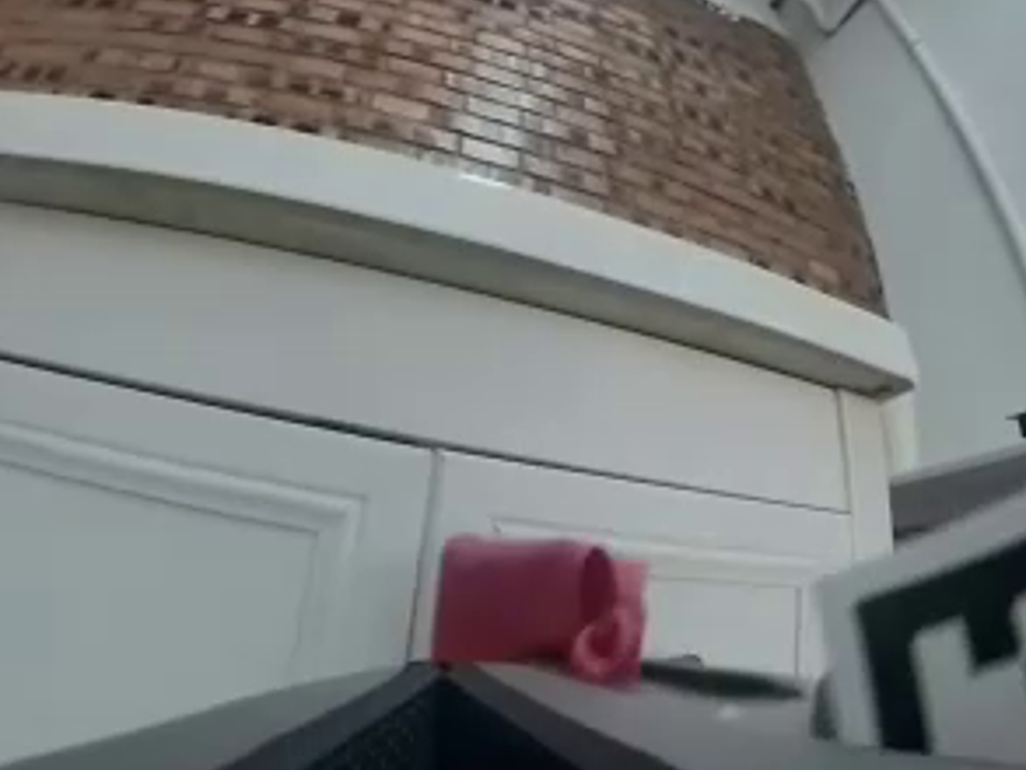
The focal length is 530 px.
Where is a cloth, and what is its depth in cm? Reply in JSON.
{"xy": [541, 607], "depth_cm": 17.3}
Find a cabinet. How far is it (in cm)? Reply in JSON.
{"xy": [166, 540], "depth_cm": 22.4}
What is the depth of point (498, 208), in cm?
26.8
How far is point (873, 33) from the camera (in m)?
1.197
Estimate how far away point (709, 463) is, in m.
0.298
